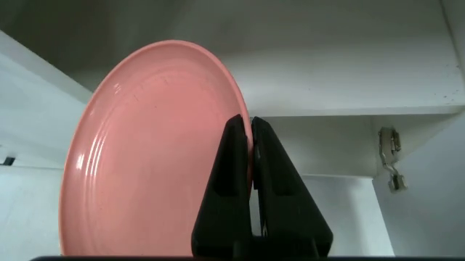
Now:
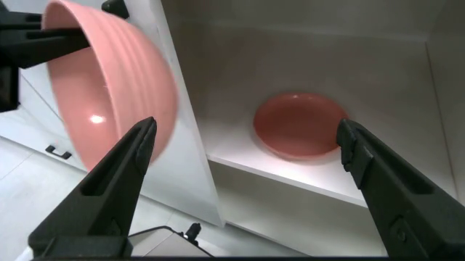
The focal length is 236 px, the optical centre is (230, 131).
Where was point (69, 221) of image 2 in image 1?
on the gripper
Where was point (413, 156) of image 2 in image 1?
[389, 27]
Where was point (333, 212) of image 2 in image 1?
[315, 125]
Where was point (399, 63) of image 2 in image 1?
out of view
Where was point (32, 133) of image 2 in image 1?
out of view
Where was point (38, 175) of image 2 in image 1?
[7, 190]
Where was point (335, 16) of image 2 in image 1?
out of view
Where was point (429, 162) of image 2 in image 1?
[413, 27]
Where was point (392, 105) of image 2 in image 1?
out of view
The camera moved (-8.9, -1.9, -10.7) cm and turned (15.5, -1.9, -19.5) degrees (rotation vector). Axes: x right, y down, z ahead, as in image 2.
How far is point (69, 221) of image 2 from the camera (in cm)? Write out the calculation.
In image 1: it moves with the camera, so can't triangulate
Depth ≈ 6.6 cm
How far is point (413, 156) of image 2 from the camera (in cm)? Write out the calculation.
In image 1: (389, 27)
Lens distortion: small
With the camera's turn undone = (389, 27) rotated by (-15.5, 1.9, 19.5) degrees = (407, 151)
Parallax in x = 407 - 413 = -6 px, too small to triangulate
Depth ≈ 37.0 cm
